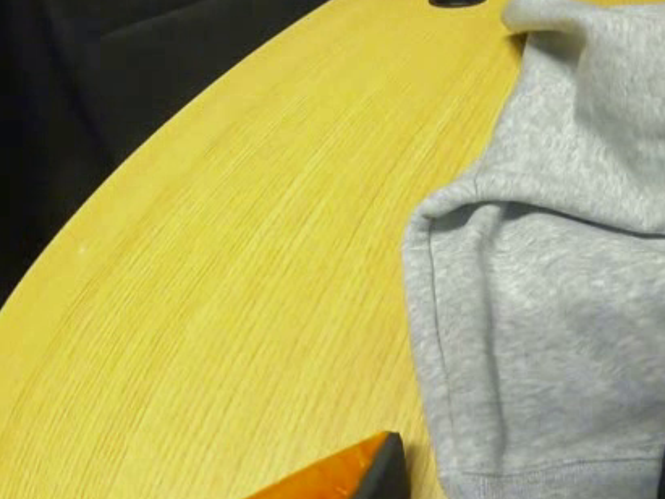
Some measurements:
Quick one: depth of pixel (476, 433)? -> 13.4 cm
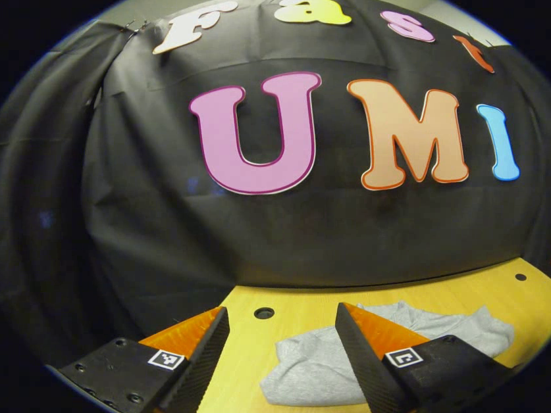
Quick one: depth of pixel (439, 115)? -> 37.5 cm
